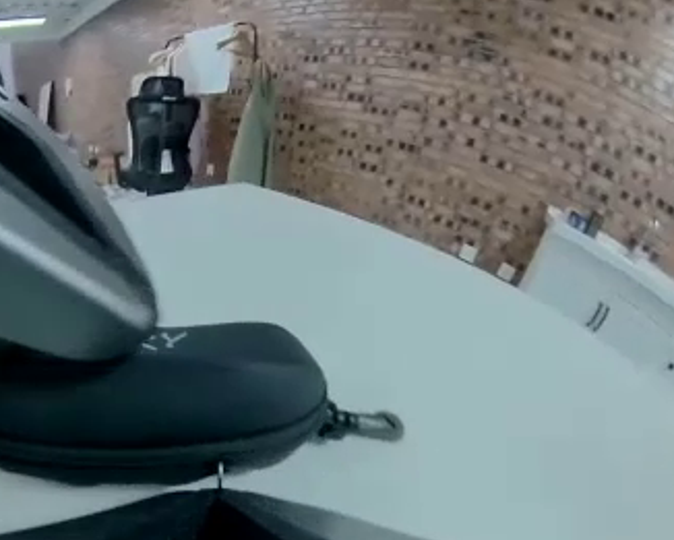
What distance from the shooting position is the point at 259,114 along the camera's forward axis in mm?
1925

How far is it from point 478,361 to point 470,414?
0.070m

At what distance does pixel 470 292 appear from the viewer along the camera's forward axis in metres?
0.389

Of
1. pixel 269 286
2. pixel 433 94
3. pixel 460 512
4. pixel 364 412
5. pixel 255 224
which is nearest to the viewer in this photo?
pixel 460 512

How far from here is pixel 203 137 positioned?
263.9 centimetres

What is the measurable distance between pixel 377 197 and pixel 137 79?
8.526 feet

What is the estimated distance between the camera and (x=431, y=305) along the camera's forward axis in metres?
0.334

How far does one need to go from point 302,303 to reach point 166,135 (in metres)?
2.065

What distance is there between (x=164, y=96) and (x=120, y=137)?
8.254ft

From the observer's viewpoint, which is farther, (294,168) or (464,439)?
(294,168)

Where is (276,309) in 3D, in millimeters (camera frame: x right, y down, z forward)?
(-50, 32, 260)

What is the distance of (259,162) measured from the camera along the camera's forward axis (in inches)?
80.38

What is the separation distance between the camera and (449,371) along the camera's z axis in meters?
0.242

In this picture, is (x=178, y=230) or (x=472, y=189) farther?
(x=472, y=189)

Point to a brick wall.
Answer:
(542, 77)

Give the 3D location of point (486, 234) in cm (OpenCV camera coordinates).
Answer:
(84.6, -21.1, 186.9)

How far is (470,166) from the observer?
1824 millimetres

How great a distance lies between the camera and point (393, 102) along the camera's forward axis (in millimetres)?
1919
